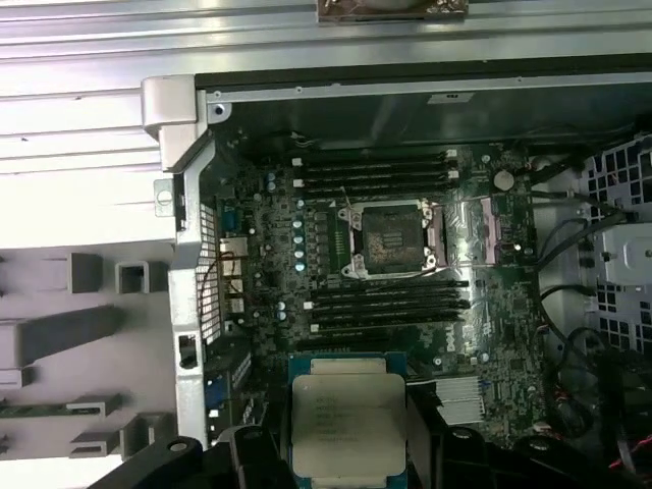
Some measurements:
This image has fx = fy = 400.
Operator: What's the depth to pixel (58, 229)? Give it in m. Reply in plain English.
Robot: Pixel (58, 229) is at a depth of 0.406 metres.
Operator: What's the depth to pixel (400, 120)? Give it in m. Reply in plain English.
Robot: Pixel (400, 120) is at a depth of 0.325 metres.
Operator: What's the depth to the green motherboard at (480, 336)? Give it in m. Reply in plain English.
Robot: The green motherboard at (480, 336) is at a depth of 0.395 metres.
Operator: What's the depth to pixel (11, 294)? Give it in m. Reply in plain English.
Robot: Pixel (11, 294) is at a depth of 0.397 metres.
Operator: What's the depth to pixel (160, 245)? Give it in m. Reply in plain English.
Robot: Pixel (160, 245) is at a depth of 0.406 metres.
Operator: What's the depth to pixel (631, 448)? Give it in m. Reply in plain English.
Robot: Pixel (631, 448) is at a depth of 0.324 metres.
